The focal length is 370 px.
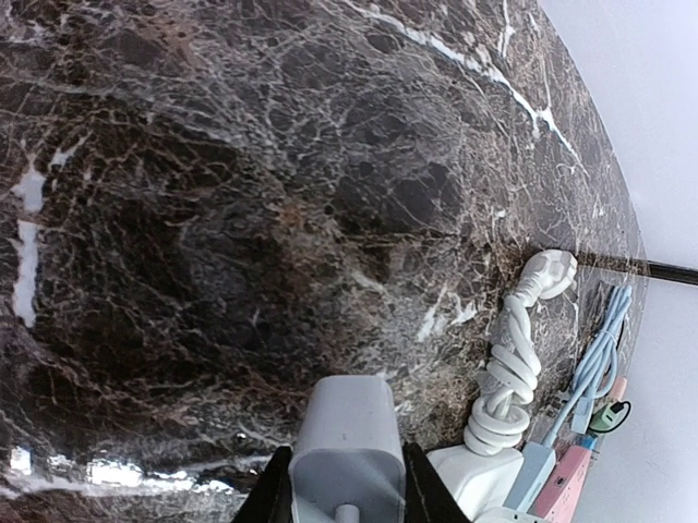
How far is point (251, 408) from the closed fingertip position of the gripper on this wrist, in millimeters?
38

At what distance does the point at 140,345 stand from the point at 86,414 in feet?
0.088

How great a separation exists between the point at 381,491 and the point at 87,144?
0.363ft

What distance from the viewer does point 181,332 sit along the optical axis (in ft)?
0.319

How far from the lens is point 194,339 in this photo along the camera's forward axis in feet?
0.326

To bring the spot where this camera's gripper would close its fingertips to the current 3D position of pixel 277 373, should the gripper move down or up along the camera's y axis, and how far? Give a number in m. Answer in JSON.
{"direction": "up", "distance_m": 0.018}

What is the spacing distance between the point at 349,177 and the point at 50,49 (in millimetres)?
100

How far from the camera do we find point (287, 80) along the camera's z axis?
4.10 inches

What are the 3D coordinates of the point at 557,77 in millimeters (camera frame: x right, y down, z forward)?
(159, -135, 218)

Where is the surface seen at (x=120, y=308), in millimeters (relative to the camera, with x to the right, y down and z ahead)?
(-57, 12, 86)

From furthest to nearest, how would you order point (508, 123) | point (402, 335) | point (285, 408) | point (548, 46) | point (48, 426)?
point (548, 46) > point (508, 123) > point (402, 335) > point (285, 408) > point (48, 426)

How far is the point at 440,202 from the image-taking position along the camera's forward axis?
0.500 feet

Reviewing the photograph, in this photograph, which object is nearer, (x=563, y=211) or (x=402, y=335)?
(x=402, y=335)

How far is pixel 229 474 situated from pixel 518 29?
27.0 cm

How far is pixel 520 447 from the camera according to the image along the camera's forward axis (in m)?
0.268

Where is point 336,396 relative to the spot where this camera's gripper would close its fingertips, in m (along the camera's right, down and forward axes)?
(-0.003, -0.017, 0.007)

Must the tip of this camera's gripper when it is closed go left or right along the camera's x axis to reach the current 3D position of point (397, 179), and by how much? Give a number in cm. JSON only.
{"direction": "right", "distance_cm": 1.9}

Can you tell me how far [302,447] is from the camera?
3.15 inches

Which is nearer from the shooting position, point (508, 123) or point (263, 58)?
point (263, 58)

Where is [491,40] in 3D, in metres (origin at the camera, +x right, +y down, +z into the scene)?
(0.080, -0.118, 0.163)

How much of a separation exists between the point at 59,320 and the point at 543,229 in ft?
0.828

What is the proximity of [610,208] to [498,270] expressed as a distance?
261 mm

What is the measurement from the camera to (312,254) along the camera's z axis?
0.391 feet

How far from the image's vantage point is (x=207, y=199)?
9.6 centimetres

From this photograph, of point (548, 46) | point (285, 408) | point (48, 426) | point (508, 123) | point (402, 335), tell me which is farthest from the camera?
point (548, 46)

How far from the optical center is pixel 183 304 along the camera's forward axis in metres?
0.096

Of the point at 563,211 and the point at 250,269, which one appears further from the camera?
the point at 563,211
